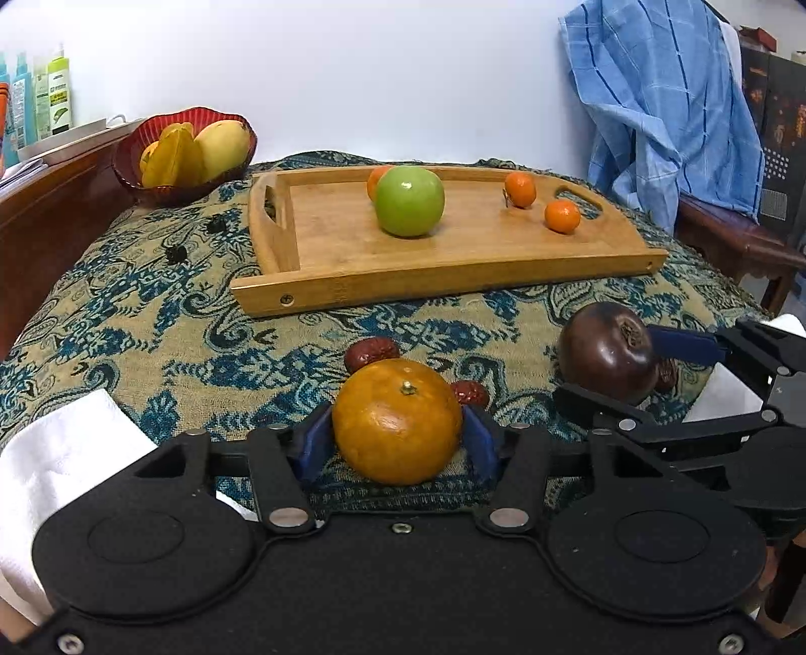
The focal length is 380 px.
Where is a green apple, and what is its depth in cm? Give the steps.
Position in the image: (408, 201)
Opposite edges: (371, 202), (445, 202)
Size in pixels = 445 − 371 = 74 px
Physical size ≈ 6.0 cm
Depth = focal length × physical size / size in pixels = 380 × 6.0 / 74 = 30.8 cm
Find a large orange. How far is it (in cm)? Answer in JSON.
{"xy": [398, 419], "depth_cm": 12.9}
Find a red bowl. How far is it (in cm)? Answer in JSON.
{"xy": [151, 186], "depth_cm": 38.9}
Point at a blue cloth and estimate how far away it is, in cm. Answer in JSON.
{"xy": [665, 111], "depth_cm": 58.8}
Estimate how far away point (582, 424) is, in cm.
16.5
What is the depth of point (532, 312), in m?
0.25
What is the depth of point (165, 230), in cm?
34.0
